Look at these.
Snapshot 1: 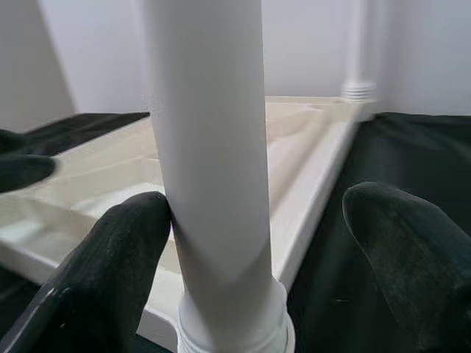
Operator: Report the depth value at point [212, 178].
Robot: ~8.0 cm
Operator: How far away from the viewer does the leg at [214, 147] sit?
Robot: ~7.7 cm
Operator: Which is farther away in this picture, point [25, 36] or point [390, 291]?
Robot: point [25, 36]
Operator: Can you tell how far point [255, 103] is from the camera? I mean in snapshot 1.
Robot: ~8.0 cm
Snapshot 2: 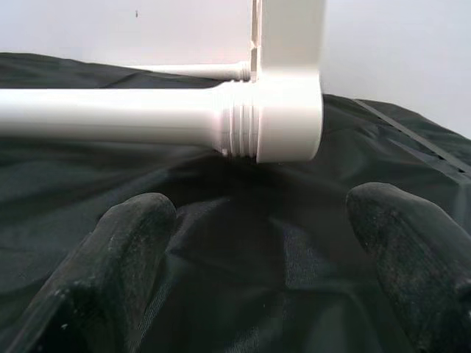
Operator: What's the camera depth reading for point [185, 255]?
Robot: ~12.9 cm
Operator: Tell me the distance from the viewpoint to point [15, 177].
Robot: ~15.9 cm
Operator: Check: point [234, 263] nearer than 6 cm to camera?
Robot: no
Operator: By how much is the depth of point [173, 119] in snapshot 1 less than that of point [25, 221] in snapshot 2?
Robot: 5.9 cm
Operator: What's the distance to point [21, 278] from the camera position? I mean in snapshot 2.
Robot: ~11.1 cm
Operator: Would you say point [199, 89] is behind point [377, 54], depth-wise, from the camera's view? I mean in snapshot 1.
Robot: no
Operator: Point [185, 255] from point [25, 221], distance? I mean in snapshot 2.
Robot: ~7.6 cm
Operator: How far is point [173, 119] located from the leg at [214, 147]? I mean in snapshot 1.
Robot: ~1.3 cm
